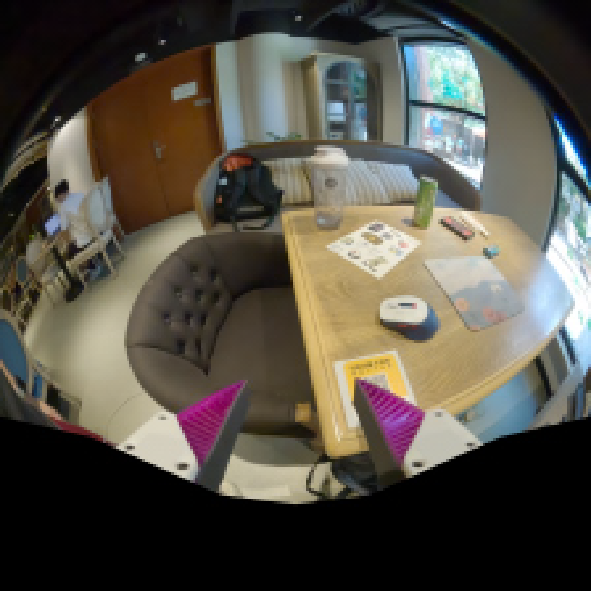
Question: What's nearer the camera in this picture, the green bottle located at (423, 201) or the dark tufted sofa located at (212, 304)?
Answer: green bottle

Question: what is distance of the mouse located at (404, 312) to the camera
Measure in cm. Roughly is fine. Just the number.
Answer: 34

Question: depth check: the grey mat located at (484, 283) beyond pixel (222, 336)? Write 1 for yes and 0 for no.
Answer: 0

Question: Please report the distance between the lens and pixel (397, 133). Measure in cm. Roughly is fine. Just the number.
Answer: 201

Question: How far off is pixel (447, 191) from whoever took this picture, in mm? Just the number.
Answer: 1340

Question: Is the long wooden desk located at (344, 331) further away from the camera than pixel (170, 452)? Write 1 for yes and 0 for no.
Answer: 1

